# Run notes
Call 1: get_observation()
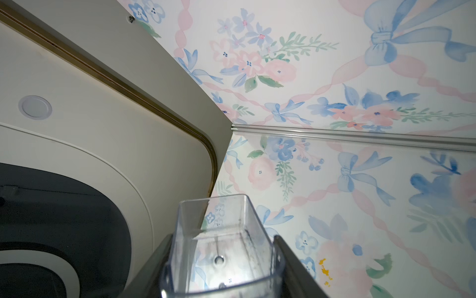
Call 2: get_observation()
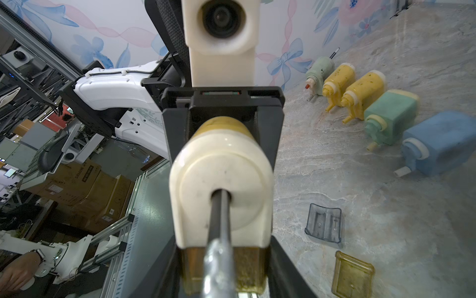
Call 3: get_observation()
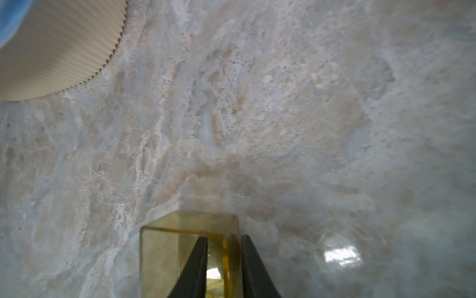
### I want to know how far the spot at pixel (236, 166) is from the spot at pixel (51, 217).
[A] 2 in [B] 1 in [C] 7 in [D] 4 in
[C] 7 in

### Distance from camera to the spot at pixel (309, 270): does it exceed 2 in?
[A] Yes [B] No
[A] Yes

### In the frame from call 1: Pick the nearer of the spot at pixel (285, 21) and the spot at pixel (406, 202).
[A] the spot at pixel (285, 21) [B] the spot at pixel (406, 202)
[A] the spot at pixel (285, 21)

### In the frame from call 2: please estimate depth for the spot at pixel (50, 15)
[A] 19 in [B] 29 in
[A] 19 in

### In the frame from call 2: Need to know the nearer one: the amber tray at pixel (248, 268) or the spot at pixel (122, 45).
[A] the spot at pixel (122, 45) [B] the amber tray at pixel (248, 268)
[B] the amber tray at pixel (248, 268)

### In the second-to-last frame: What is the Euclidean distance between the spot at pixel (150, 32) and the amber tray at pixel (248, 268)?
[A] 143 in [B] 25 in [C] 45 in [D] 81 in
[B] 25 in

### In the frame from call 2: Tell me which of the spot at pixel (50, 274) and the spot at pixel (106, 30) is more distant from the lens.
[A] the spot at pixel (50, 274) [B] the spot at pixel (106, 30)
[A] the spot at pixel (50, 274)

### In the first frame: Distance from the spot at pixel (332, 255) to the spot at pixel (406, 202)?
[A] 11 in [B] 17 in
[A] 11 in

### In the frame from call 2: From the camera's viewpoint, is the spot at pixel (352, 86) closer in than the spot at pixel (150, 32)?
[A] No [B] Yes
[B] Yes

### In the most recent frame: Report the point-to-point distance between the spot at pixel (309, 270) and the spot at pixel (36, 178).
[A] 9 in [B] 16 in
[A] 9 in

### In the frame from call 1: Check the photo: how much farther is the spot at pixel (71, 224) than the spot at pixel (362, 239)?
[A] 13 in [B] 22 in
[B] 22 in

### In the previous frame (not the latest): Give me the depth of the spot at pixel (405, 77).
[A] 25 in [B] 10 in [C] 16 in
[C] 16 in

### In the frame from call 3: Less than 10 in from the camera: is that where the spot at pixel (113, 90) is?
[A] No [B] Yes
[B] Yes

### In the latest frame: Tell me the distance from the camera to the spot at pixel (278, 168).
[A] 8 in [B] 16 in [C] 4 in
[C] 4 in

